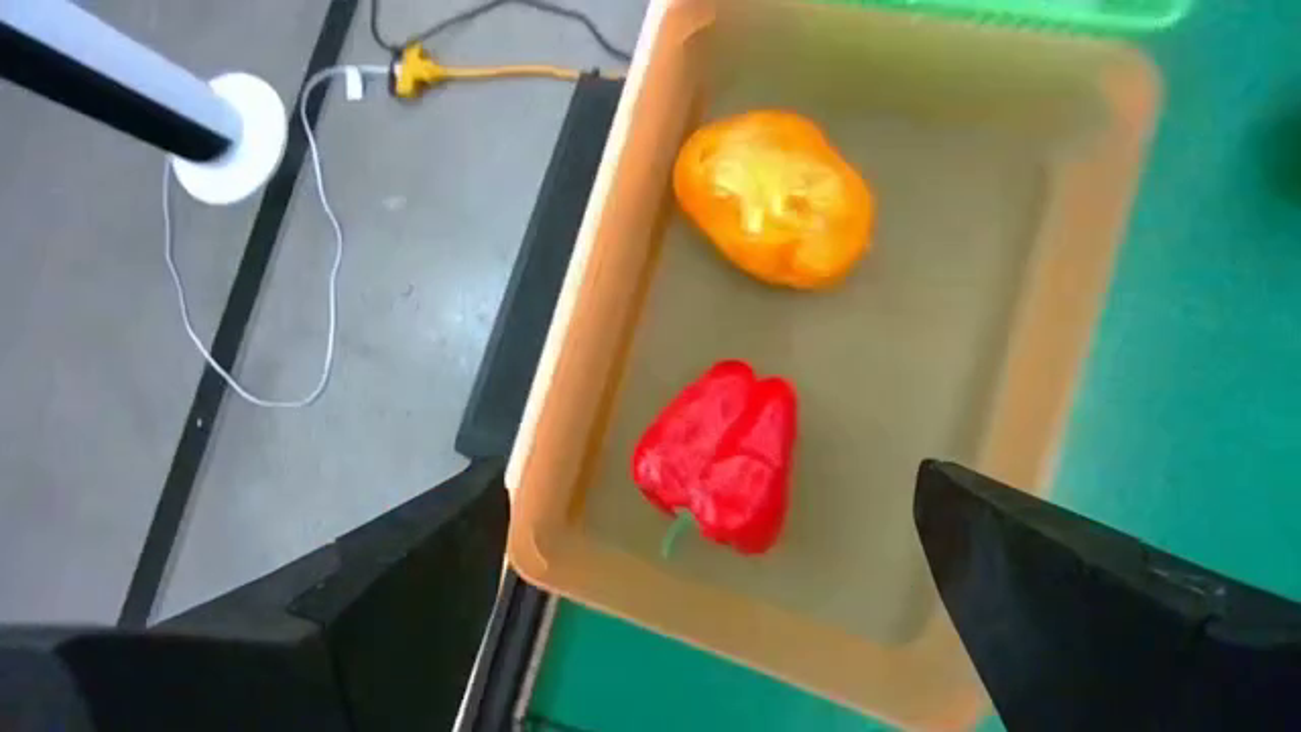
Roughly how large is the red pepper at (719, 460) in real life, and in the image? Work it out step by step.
Real size ≈ 6.4 cm
Edges: (694, 520), (758, 374)
Apparent size = √((758 - 694)² + (520 - 374)²) = 159 px
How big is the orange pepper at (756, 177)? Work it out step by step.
Real size ≈ 8.6 cm
Edges: (707, 124), (846, 272)
Apparent size = √((846 - 707)² + (272 - 124)²) = 203 px
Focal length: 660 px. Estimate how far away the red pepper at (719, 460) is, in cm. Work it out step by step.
Distance from the camera = focal length × real size / apparent size = 660 × 6.4 / 159 = 26.6 cm
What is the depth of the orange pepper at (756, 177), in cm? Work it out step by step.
Distance from the camera = focal length × real size / apparent size = 660 × 8.6 / 203 = 28.0 cm
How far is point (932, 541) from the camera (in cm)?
10.1
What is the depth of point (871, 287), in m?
0.306
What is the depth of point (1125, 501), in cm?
27.5
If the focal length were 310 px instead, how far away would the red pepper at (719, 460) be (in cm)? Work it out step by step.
Distance from the camera = focal length × real size / apparent size = 310 × 6.4 / 159 = 12.5 cm
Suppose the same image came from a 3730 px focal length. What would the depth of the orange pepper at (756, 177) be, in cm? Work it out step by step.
Distance from the camera = focal length × real size / apparent size = 3730 × 8.6 / 203 = 158.0 cm
